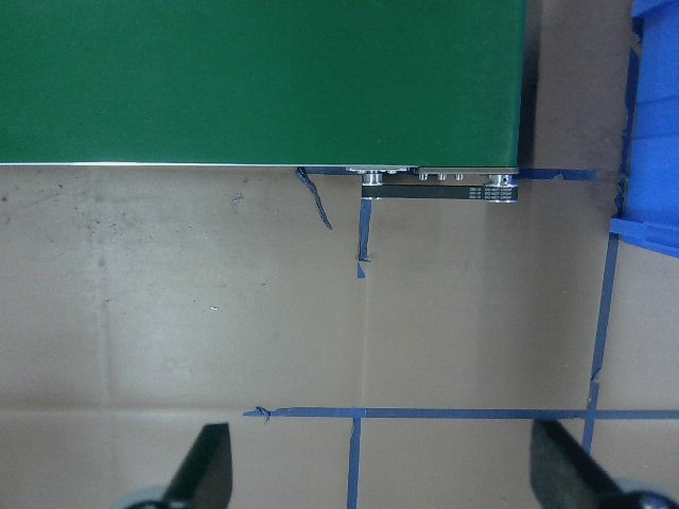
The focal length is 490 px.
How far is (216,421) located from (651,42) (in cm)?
52.8

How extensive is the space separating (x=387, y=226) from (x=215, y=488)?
352 millimetres

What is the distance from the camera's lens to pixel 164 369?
480 millimetres

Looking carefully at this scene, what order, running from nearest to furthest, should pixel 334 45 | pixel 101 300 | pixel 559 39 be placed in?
pixel 334 45 → pixel 559 39 → pixel 101 300

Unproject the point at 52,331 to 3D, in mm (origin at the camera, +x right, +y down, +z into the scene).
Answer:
(-276, 73, 470)

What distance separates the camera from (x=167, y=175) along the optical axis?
0.45m

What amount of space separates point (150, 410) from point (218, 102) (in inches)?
12.13

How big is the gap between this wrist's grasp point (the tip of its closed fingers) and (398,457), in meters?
0.38

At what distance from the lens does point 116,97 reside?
36.9 centimetres

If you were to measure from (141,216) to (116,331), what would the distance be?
114 mm

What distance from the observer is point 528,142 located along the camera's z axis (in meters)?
0.45

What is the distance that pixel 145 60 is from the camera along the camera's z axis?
366 mm

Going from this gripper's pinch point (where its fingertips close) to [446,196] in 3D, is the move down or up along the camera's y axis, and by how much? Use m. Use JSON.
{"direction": "up", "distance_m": 0.104}

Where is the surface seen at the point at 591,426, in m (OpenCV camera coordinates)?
(0.255, 0.176, 0.503)

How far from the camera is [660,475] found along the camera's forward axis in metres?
0.52

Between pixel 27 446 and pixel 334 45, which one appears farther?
pixel 27 446

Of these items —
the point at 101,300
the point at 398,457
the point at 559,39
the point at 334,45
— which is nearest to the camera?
the point at 334,45

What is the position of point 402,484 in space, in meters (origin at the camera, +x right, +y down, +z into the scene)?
(0.063, 0.236, 0.507)

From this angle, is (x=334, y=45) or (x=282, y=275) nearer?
(x=334, y=45)

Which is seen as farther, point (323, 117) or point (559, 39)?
point (559, 39)

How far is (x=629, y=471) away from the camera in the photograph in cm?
51.3

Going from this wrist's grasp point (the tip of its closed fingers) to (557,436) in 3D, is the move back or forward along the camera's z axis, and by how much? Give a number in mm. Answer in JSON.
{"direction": "back", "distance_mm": 29}

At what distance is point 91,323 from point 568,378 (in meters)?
0.47

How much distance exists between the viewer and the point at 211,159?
1.239 feet

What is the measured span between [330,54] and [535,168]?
218 millimetres

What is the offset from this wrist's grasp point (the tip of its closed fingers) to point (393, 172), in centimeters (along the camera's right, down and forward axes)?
(2.9, -12.3, 23.2)

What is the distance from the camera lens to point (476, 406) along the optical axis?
19.50 inches
